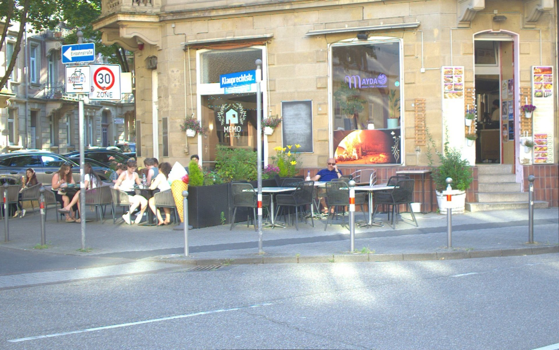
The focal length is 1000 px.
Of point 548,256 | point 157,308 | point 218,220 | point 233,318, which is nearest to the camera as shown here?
point 233,318

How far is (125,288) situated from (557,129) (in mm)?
12361

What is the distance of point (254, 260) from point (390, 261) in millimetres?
1968

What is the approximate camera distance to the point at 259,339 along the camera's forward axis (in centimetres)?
835

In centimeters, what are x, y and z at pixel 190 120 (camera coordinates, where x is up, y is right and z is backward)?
(122, -213, -2435)

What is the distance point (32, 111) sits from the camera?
183 feet

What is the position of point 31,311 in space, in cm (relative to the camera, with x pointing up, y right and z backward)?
(-145, -256, -1039)

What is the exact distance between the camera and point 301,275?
13.0m

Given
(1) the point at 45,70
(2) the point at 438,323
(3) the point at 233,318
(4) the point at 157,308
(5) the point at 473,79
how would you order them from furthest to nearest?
(1) the point at 45,70 > (5) the point at 473,79 > (4) the point at 157,308 > (3) the point at 233,318 > (2) the point at 438,323

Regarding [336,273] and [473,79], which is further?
[473,79]

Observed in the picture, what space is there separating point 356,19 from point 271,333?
14.6m

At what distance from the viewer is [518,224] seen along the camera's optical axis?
18.3 meters

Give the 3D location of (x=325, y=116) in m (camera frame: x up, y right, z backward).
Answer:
(1.24, 1.07, -22.62)

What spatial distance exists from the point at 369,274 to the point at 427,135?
9011mm

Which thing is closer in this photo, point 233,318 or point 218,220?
point 233,318

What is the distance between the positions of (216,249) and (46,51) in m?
44.5

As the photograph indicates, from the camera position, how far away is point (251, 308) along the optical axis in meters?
10.3

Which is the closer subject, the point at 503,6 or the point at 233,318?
the point at 233,318

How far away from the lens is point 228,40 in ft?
77.7

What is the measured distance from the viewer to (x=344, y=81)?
24317mm

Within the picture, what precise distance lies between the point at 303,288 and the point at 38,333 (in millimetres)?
3619

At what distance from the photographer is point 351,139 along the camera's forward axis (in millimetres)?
22417

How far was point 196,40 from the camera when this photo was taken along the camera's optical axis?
2421 centimetres
